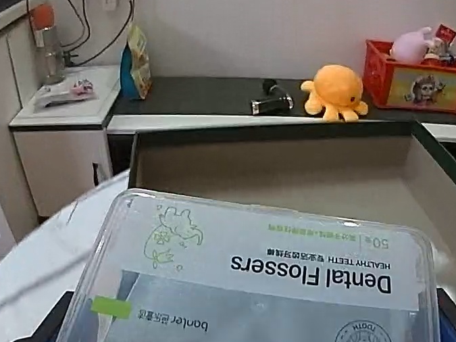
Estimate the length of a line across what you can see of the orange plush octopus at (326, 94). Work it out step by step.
True size ≈ 16.5 cm
Endpoints: (306, 98), (363, 89)
Size in the image = √((363 - 306)² + (98 - 89)²) = 58 px
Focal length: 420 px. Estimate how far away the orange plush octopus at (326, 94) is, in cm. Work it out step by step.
Depth = focal length × true size / size in the image = 420 × 16.5 / 58 = 119.5 cm
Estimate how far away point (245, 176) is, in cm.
39.4
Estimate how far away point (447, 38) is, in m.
1.31
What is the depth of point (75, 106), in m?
1.11
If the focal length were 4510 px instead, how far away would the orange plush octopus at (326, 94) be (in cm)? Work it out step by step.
Depth = focal length × true size / size in the image = 4510 × 16.5 / 58 = 1283.0 cm
